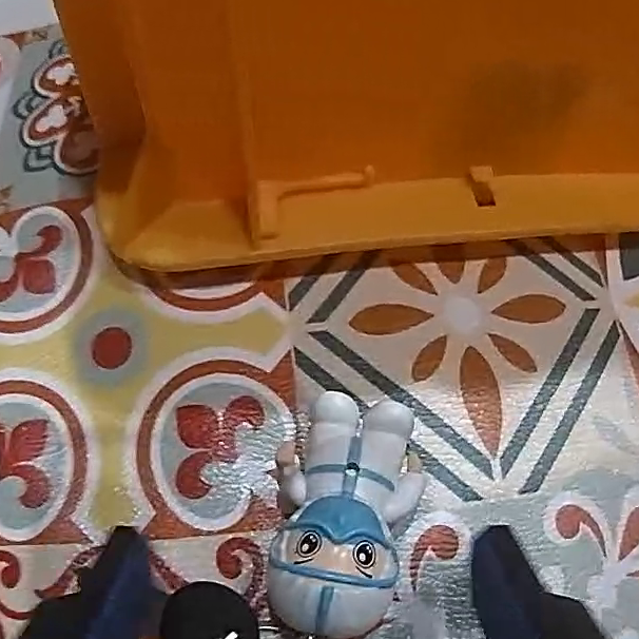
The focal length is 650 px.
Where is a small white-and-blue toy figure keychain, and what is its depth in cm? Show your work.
Pixel: (331, 573)
Opposite edges: (270, 547), (395, 587)
Size in the image = sqrt((395 - 270)**2 + (587 - 547)**2) = 131 px
Physical size ~ 2.5 cm
Depth = focal length * physical size / size in the image = 650 * 2.5 / 131 = 12.4 cm
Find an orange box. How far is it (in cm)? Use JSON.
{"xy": [472, 12], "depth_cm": 10.7}
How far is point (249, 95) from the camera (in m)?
0.12
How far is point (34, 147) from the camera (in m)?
0.19
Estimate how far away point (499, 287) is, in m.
0.17
